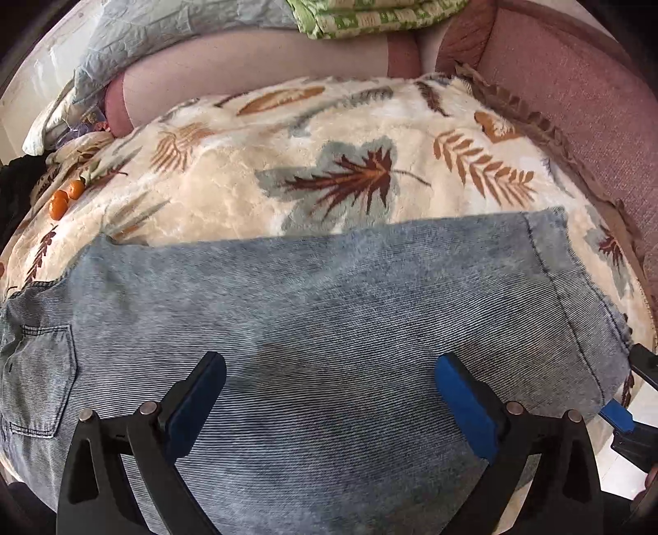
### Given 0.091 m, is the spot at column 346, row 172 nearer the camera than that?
Nope.

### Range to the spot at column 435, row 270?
0.134 m.

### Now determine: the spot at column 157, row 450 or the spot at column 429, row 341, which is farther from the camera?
The spot at column 429, row 341.

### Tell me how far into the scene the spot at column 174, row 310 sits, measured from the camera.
0.134 m.

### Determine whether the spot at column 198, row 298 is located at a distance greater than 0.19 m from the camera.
Nope.

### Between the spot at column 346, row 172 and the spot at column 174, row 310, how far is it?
0.175 m.

